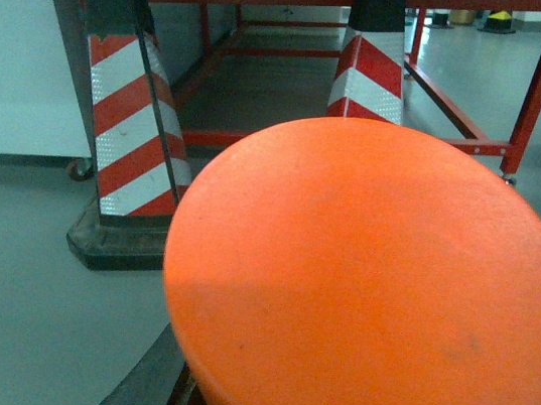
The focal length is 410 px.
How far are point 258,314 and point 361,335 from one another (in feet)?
0.059

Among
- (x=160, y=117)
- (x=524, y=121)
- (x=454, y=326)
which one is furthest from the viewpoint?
(x=524, y=121)

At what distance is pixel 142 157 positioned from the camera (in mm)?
897

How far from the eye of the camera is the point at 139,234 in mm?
958

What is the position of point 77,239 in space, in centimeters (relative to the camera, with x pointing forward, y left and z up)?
(95.5, 45.1, -8.6)

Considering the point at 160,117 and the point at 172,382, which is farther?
the point at 160,117

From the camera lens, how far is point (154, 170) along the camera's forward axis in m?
0.912

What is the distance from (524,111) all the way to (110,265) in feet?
3.994

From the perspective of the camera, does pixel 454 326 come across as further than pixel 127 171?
No

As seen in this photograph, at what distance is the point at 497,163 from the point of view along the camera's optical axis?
143.7 cm

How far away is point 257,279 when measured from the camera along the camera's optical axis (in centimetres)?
7.6

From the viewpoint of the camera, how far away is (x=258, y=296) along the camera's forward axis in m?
0.074

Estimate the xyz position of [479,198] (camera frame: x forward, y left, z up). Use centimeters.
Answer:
(8.3, -4.3, 0.1)

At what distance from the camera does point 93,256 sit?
36.20 inches

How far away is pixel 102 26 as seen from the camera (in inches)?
30.83

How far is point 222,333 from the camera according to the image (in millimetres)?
72

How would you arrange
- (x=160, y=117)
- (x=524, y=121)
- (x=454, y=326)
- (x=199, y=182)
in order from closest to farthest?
(x=454, y=326), (x=199, y=182), (x=160, y=117), (x=524, y=121)

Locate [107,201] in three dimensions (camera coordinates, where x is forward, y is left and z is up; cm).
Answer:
(93.6, 37.3, 0.1)

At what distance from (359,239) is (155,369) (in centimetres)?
4.6

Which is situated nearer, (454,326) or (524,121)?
(454,326)

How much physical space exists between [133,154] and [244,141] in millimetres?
857

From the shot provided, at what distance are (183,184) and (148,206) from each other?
98 mm

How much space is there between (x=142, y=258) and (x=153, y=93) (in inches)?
14.40
